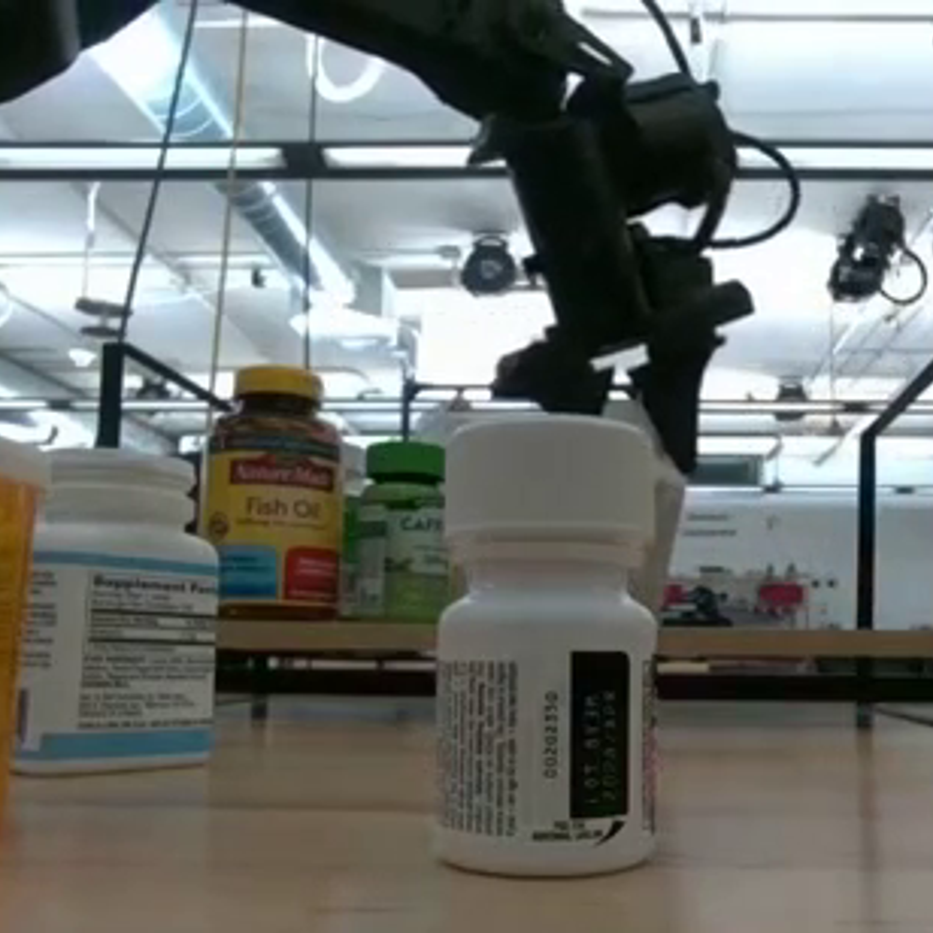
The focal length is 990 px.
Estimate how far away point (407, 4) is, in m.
0.53
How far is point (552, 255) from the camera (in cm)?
56.1
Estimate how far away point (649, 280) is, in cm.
58.1
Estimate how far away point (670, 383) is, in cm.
56.4
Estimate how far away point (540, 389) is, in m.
0.63
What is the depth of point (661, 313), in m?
0.52
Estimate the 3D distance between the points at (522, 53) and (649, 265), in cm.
13.2
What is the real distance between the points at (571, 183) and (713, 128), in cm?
10.1
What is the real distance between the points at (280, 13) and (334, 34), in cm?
2.9
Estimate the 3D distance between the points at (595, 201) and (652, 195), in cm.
4.9
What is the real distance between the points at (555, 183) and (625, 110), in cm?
6.6
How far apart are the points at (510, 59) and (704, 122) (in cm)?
12.1
